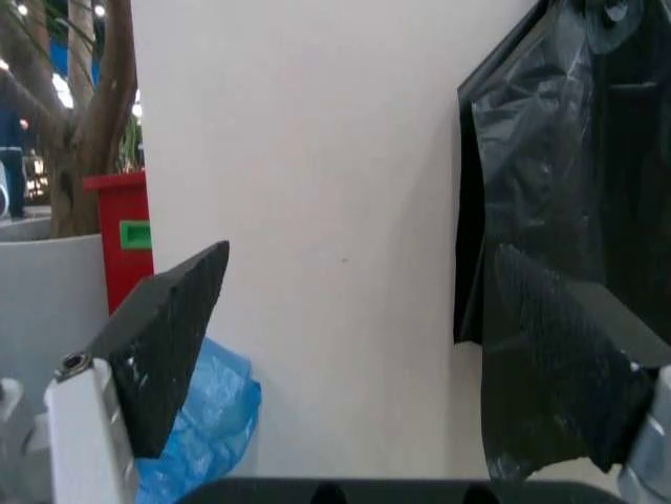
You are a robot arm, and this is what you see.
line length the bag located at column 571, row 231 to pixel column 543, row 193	2 inches
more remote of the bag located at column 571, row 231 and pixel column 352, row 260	pixel column 352, row 260
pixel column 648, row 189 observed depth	16 inches
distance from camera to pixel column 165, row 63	17 inches
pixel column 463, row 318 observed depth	17 inches
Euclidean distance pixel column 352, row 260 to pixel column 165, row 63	12 inches
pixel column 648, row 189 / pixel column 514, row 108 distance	8 inches
